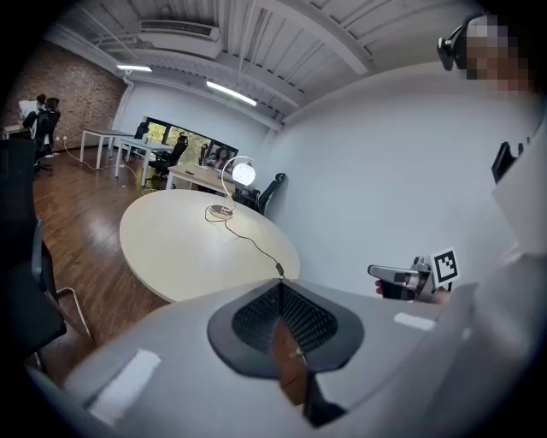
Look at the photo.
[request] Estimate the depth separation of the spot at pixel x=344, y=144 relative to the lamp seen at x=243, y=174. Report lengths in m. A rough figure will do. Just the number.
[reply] 0.4
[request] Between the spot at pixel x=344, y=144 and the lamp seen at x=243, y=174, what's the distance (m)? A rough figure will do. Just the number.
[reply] 1.1
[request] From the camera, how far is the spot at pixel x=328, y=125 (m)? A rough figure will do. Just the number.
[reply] 1.4
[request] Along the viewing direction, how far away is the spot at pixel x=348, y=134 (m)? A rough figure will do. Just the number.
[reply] 1.1
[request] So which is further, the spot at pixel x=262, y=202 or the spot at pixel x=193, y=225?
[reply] spot at pixel x=262, y=202
